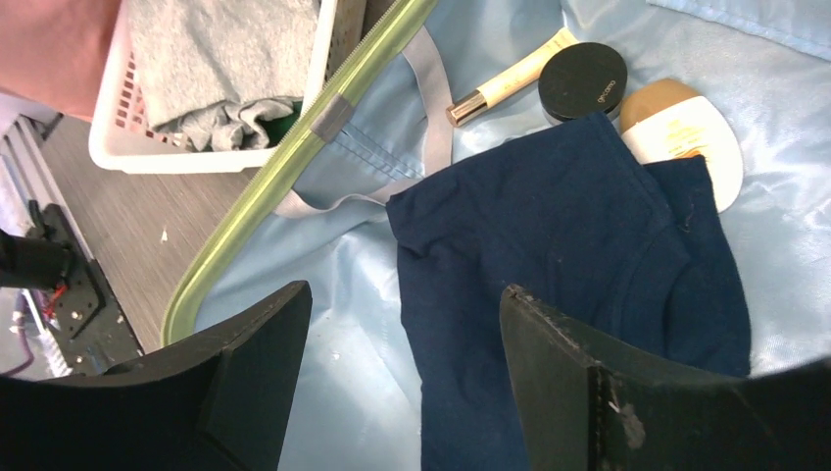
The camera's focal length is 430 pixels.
Input: If someone said the camera shows the black round compact on the gripper's left, would you disagree or agree? Answer in JSON.
Output: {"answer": "disagree"}
Input: In the unaltered camera image, is the cream tube to the left or right of the gripper? Answer in JSON.
Output: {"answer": "right"}
Input: Would turning the camera to the right make the navy garment at (544, 216) drift toward the edge of the frame? Answer in JSON.
Output: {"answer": "no"}
